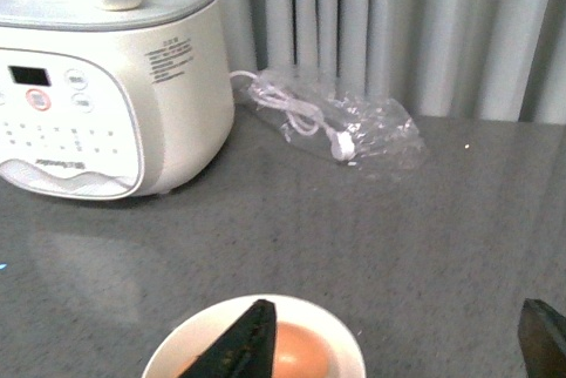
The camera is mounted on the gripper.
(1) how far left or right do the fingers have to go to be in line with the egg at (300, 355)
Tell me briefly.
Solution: Approximately 39 millimeters left.
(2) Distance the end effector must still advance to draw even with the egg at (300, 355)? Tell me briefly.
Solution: 116 millimeters or so.
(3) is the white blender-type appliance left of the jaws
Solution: yes
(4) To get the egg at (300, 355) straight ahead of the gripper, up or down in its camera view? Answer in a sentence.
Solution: Shift down, then it points at the egg at (300, 355).
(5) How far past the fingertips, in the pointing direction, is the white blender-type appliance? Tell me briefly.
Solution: Approximately 282 millimeters.
